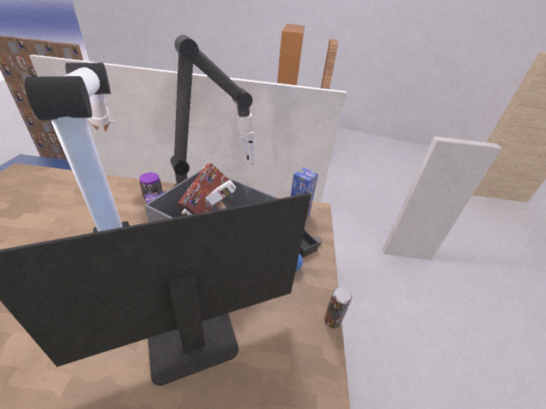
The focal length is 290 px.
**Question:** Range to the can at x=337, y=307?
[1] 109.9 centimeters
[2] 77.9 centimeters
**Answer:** 2

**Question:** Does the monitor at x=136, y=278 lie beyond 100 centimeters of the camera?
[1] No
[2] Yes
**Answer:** 1

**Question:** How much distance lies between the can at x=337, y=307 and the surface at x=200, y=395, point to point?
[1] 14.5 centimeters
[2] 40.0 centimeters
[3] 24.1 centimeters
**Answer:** 2

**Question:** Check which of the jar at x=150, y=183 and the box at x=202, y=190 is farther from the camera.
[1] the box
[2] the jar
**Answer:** 2

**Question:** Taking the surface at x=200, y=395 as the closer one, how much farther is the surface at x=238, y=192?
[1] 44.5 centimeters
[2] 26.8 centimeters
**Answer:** 1

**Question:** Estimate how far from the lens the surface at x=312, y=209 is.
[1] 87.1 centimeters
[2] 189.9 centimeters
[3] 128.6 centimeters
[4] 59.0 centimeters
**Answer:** 3

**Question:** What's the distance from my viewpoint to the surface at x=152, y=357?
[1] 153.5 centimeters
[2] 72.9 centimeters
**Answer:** 2

